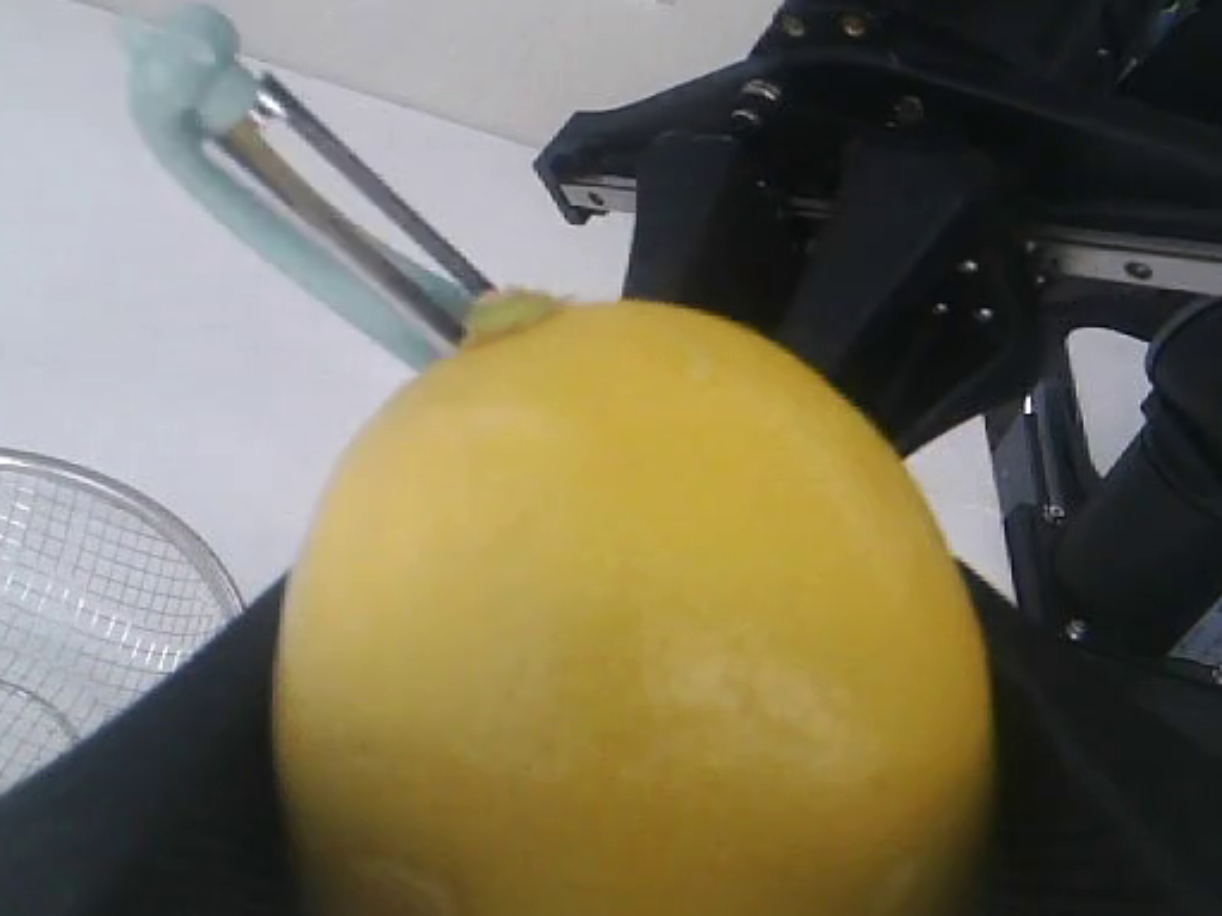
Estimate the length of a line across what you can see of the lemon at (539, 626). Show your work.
Real span ≈ 5.0 cm
Endpoints: (283, 626), (974, 626)
Apparent span = 974 - 283 = 691 px
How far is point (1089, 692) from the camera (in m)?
0.088
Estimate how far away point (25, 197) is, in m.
0.597
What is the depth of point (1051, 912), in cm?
8.1
